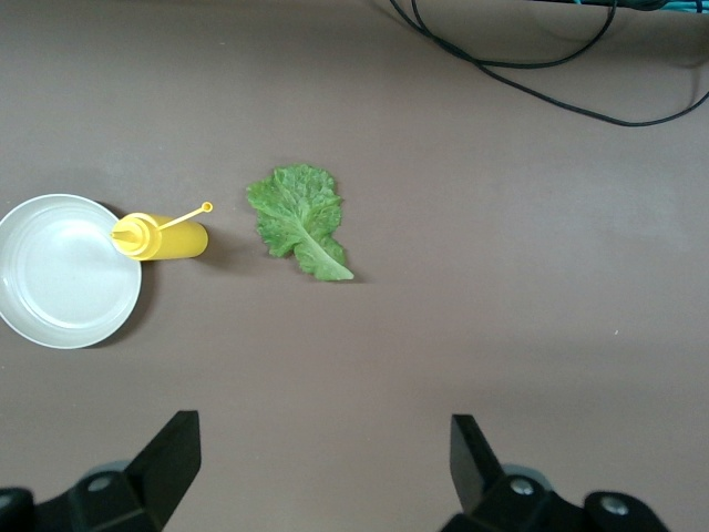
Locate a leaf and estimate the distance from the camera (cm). column 298, row 220, 54.1 cm
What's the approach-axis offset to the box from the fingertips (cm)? not in this picture
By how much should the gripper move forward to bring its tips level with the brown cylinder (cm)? can't see any brown cylinder
